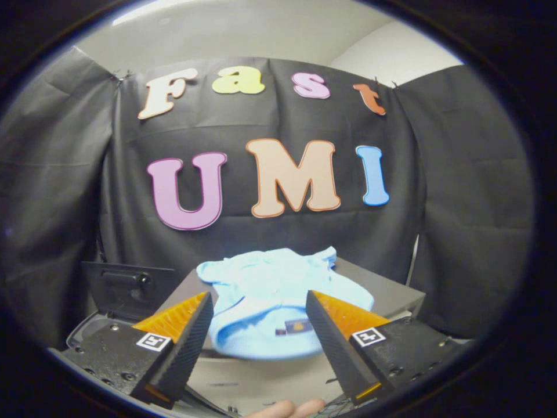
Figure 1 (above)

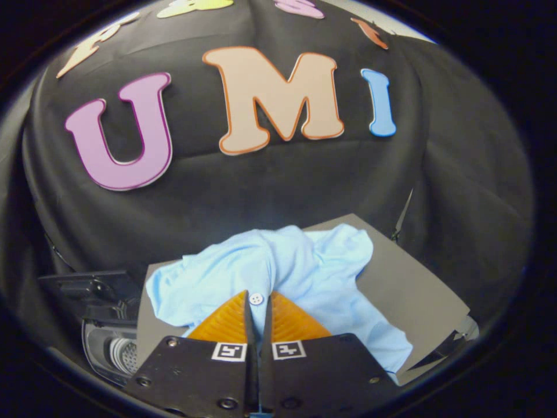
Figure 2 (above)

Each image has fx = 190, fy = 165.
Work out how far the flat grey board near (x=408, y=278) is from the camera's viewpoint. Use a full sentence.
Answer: Looking through the camera, the flat grey board near (x=408, y=278) is about 7.8 inches away.
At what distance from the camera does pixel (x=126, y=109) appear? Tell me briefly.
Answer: Looking through the camera, pixel (x=126, y=109) is about 9.8 inches away.
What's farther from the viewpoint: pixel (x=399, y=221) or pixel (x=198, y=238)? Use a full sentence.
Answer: Between pixel (x=399, y=221) and pixel (x=198, y=238), the more distant from the lens is pixel (x=399, y=221).
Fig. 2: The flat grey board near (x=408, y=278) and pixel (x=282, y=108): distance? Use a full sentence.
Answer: Measured point to point, the flat grey board near (x=408, y=278) and pixel (x=282, y=108) are 16.9 inches apart.
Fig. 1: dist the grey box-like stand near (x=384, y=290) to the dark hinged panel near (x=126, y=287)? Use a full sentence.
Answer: The estimated distance from the dark hinged panel near (x=126, y=287) to the grey box-like stand near (x=384, y=290) is 22.8 inches.
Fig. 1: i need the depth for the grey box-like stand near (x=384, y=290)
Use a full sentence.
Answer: The camera sees the grey box-like stand near (x=384, y=290) at a depth of 9.7 inches.
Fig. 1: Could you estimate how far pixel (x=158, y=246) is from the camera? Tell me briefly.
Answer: The distance between the lens and pixel (x=158, y=246) is 23.0 inches.
